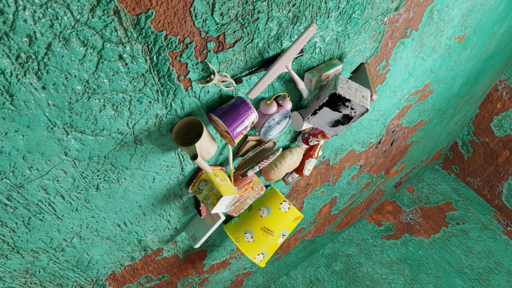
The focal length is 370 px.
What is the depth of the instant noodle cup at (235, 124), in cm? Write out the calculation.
Opposite edges: (217, 133), (251, 104)
Real size ≈ 11.6 cm
Size in the image = √((251 − 217)² + (133 − 104)²) = 45 px
Distance = focal length × real size ÷ size in the image = 370 × 11.6 ÷ 45 = 95.4 cm
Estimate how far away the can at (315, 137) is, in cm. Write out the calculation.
Opposite edges: (299, 146), (327, 132)
Real size ≈ 11.0 cm
Size in the image = √((327 − 299)² + (146 − 132)²) = 31 px
Distance = focal length × real size ÷ size in the image = 370 × 11.0 ÷ 31 = 131.3 cm
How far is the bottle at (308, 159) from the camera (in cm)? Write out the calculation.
Opposite edges: (321, 142), (301, 177)
Real size ≈ 15.6 cm
Size in the image = √((321 − 301)² + (177 − 142)²) = 40 px
Distance = focal length × real size ÷ size in the image = 370 × 15.6 ÷ 40 = 144.3 cm
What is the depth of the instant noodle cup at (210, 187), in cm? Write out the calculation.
Opposite edges: (188, 191), (236, 191)
Real size ≈ 14.7 cm
Size in the image = 236 − 188 = 48 px
Distance = focal length × real size ÷ size in the image = 370 × 14.7 ÷ 48 = 113.3 cm
